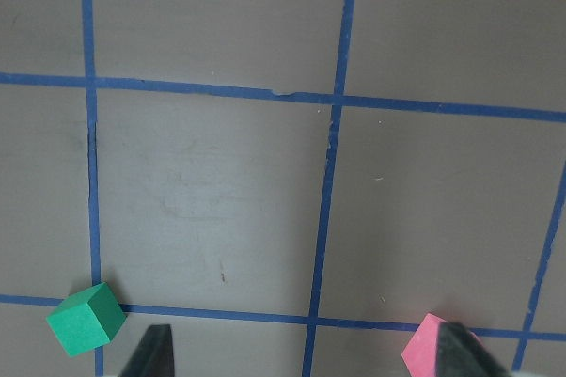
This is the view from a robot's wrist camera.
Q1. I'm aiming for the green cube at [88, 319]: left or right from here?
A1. Left

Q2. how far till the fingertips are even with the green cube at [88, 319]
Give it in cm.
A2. 25.4 cm

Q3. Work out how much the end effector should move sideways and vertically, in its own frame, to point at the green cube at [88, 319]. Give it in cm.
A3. Left 19.9 cm; down 11.1 cm

